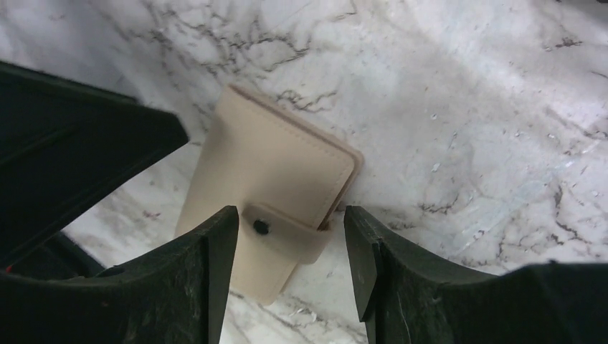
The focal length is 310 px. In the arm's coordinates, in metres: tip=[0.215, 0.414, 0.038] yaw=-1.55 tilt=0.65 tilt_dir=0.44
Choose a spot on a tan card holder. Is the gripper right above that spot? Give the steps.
Tan card holder: pixel (277, 168)
Going straight down, the gripper lands at: (295, 207)
Error right in the picture ≈ -0.009 m
Error up in the picture ≈ 0.019 m
Picture right, in the arm's axes = (cos(yaw), sin(yaw)) = (cos(-1.55), sin(-1.55)) = (0.021, -1.000)
Picture up, in the arm's axes = (-sin(yaw), cos(yaw)) = (1.000, 0.021)
Move = error right × picture right + error up × picture up = -0.009 × (0.021, -1.000) + 0.019 × (1.000, 0.021) = (0.019, 0.009) m
Goal = tip + move = (0.215, 0.414) + (0.019, 0.009) = (0.234, 0.423) m
Length of the move = √(0.019² + 0.009²) = 0.021 m
Lined up (within 0.02 m)? 0.021 ≥ 0.02, so no
